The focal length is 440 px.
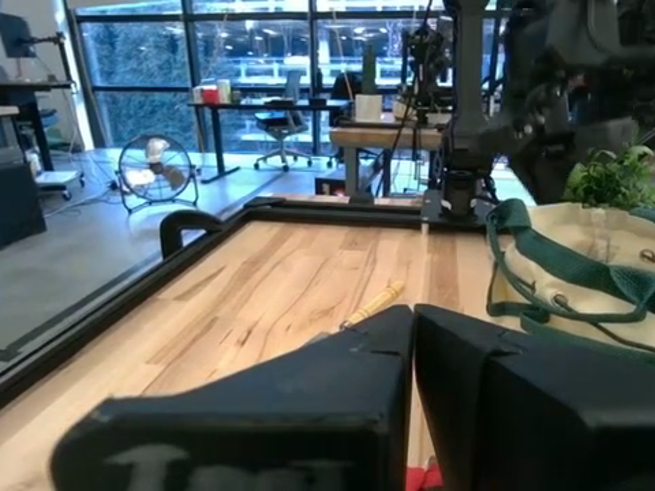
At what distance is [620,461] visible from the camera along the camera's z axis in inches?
1.28

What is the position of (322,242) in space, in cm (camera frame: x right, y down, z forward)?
(-0.6, -0.5, 71.1)

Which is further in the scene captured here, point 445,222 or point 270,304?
point 445,222

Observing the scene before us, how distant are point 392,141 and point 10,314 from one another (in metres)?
2.12

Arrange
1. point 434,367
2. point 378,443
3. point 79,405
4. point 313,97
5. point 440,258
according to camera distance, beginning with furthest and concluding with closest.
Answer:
point 313,97 > point 440,258 > point 79,405 > point 434,367 > point 378,443

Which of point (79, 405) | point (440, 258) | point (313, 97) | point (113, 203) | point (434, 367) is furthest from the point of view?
point (313, 97)

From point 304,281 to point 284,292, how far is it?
0.124 feet

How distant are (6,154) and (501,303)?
4.07m

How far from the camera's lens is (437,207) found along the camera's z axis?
0.76 metres

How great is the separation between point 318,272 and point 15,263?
3.14m

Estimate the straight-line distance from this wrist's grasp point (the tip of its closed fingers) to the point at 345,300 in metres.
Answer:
0.42

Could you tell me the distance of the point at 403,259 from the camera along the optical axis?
62.7 cm

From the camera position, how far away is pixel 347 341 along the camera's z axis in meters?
0.07

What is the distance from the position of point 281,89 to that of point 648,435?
16.998 feet

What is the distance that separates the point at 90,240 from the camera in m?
3.42

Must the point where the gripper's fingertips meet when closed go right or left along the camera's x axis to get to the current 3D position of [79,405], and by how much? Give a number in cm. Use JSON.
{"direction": "left", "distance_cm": 21.9}

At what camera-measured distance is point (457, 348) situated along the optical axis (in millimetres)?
75

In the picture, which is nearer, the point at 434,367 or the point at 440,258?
the point at 434,367

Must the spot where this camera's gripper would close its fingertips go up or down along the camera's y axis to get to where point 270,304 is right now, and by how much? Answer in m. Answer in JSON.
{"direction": "down", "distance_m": 0.048}

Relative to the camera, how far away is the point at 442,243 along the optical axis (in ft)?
2.25

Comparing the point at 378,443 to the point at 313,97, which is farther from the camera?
the point at 313,97

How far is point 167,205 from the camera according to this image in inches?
164.96

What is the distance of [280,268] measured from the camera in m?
0.62

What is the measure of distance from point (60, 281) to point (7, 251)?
0.80 metres

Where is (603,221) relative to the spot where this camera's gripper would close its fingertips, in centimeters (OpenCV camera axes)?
(20.7, -4.0, 23.5)

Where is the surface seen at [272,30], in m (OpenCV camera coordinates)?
(-0.573, -2.270, 4.751)

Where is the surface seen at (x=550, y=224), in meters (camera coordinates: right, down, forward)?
(0.194, -0.018, 0.366)
